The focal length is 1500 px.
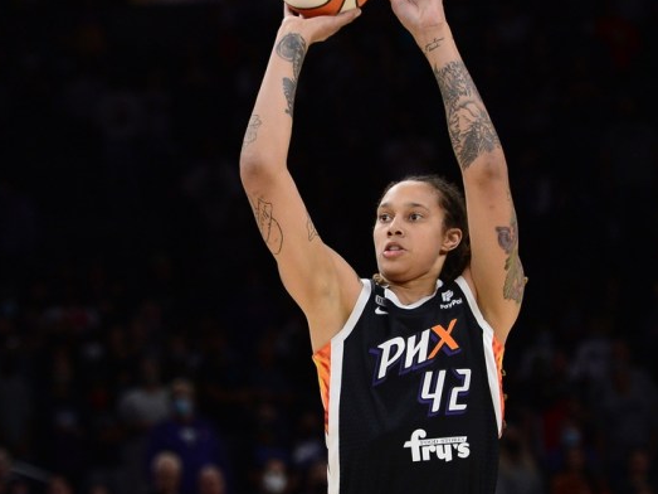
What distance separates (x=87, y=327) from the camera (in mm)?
14934

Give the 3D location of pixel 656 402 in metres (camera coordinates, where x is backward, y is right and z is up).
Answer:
(-14.33, 3.13, -1.49)

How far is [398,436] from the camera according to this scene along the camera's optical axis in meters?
4.71

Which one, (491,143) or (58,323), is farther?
(58,323)

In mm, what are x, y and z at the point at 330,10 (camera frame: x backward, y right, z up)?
(-5368, 4, 842)

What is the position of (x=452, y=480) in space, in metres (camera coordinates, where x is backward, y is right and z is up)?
(-4.72, 0.39, -0.73)

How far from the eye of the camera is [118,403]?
1402cm

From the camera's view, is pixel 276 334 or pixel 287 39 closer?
pixel 287 39

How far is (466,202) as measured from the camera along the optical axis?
5080 mm

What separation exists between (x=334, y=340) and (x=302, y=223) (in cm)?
40

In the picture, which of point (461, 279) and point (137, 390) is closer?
point (461, 279)

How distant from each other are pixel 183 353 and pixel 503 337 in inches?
385

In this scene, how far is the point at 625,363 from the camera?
14.3 metres

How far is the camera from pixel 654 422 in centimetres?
1430

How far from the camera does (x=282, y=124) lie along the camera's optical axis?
16.1ft

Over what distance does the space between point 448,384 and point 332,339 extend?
41 centimetres

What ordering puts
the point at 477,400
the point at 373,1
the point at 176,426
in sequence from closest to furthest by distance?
the point at 477,400
the point at 176,426
the point at 373,1

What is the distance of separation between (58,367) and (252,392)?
1849mm

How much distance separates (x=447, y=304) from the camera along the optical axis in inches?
198

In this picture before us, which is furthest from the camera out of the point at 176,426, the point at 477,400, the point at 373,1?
the point at 373,1

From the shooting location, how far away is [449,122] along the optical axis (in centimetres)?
505

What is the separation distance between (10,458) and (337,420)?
31.9 ft

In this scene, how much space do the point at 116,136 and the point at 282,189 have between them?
12.8m
